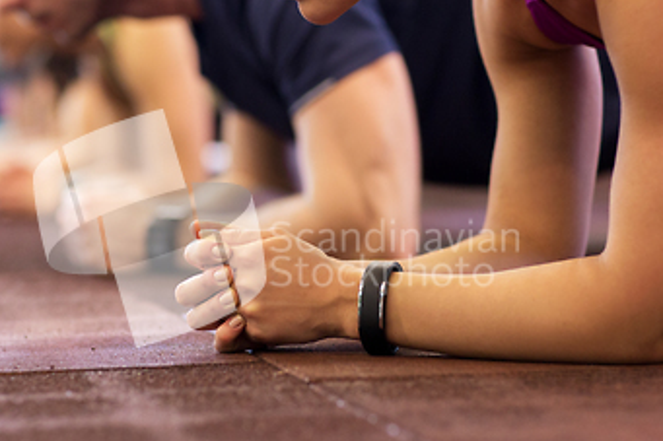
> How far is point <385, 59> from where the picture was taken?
144.9 centimeters
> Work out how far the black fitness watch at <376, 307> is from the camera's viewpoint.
104.5 centimeters
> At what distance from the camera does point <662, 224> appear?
95.6 centimeters
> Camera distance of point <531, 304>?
100.6 centimeters
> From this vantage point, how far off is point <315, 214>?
141.6 centimeters
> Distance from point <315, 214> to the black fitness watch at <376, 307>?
37.8 centimeters
